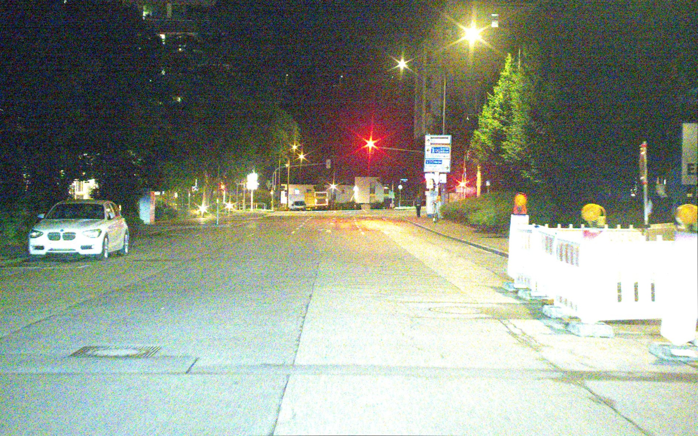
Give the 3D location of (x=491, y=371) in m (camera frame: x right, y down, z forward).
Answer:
(1.31, 1.43, 11.32)

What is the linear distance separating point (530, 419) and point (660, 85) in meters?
27.6

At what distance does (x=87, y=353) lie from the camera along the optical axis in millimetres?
12245

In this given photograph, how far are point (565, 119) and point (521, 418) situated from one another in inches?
1150

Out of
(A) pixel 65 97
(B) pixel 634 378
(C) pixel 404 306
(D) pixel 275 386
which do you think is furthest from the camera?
(A) pixel 65 97

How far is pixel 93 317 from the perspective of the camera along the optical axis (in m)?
15.5

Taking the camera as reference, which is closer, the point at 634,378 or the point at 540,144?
the point at 634,378

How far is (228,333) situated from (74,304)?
13.3 feet

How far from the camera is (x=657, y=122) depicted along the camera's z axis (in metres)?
34.6

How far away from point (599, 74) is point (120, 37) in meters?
19.0

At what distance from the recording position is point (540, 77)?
45598 millimetres

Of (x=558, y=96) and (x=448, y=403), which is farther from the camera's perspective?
(x=558, y=96)

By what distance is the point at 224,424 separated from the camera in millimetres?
8427

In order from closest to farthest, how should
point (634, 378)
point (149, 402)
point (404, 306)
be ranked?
point (149, 402)
point (634, 378)
point (404, 306)

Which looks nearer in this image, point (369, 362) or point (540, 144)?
point (369, 362)

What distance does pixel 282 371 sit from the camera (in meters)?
11.1

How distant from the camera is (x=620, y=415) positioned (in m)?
9.11

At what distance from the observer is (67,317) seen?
1544cm

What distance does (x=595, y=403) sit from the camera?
979 cm

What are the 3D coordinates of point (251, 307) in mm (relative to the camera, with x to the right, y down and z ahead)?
(-1304, 1283, 17027)

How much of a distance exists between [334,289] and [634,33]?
18.5 metres

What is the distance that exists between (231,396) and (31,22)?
2652 centimetres

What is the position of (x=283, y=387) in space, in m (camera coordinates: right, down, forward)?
(-0.51, 1.41, 10.19)
